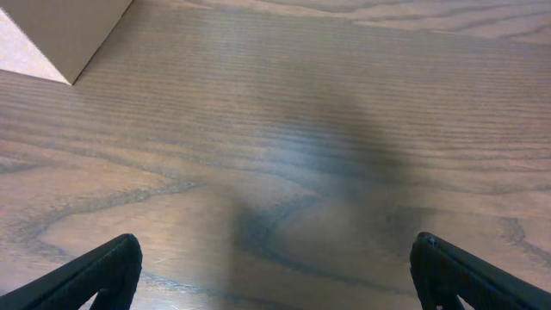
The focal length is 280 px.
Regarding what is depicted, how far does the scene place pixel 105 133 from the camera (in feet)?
0.672

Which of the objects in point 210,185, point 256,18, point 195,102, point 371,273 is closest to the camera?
point 371,273

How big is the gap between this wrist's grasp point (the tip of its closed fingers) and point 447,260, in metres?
0.052

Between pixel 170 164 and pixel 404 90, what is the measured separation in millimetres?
196

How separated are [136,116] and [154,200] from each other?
7.0 cm

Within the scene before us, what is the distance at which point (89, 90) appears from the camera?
0.221 meters

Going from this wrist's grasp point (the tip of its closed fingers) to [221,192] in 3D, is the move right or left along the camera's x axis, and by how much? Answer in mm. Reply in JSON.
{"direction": "left", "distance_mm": 34}

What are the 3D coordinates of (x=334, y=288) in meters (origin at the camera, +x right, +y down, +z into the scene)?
(0.036, 0.080, 0.165)

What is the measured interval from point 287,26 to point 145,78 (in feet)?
0.453

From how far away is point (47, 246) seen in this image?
0.168m

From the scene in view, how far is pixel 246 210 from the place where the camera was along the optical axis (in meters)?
0.183

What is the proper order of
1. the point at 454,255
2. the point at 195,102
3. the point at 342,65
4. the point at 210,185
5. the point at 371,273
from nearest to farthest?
the point at 454,255 < the point at 371,273 < the point at 210,185 < the point at 195,102 < the point at 342,65

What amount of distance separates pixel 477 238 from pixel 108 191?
0.245 metres

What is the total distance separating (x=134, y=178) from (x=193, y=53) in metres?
0.120

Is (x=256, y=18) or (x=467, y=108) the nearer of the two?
(x=467, y=108)

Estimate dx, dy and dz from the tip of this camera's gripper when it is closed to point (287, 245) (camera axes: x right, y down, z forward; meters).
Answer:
(0.010, 0.023, 0.079)

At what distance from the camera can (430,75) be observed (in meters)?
0.243

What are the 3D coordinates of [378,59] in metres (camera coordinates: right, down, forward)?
(0.094, -0.084, 0.249)

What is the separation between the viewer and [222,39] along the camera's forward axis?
25.3cm

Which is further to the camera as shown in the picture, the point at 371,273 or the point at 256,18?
the point at 256,18

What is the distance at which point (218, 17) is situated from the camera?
0.870 feet

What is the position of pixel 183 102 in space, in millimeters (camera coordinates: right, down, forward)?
(-70, -40, 220)

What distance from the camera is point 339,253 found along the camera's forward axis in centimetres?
17.3

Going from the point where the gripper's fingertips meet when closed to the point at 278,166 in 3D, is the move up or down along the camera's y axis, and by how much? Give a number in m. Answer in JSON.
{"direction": "up", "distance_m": 0.026}

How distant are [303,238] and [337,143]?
7.5cm

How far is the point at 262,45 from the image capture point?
0.823 feet

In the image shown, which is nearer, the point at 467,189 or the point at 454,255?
the point at 454,255
